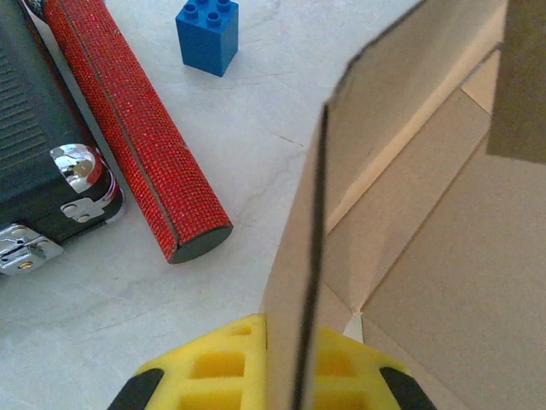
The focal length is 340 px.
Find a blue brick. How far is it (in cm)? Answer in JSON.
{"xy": [207, 35], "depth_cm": 21.7}
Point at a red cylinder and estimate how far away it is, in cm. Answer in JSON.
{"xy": [137, 128], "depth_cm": 17.9}
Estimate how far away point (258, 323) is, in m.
0.083
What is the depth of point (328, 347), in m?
0.071
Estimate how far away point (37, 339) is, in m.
0.170
